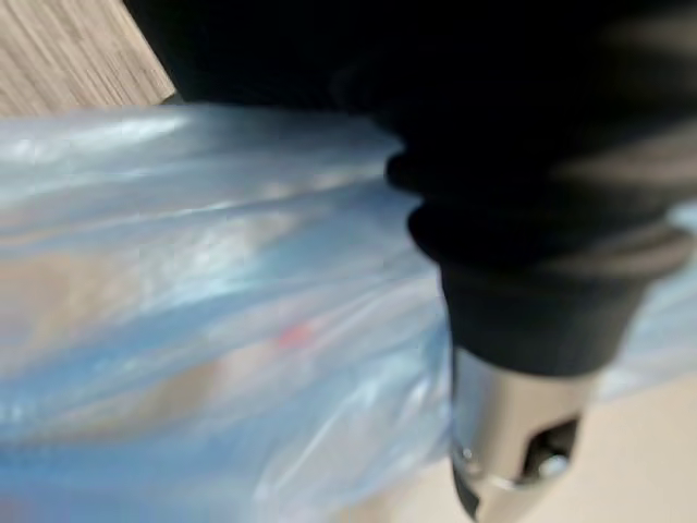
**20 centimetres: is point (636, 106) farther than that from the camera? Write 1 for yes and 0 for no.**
0

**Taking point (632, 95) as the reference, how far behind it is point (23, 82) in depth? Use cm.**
63 centimetres

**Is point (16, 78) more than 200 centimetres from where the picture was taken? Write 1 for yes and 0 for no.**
0

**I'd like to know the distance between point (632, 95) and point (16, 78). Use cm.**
110 centimetres

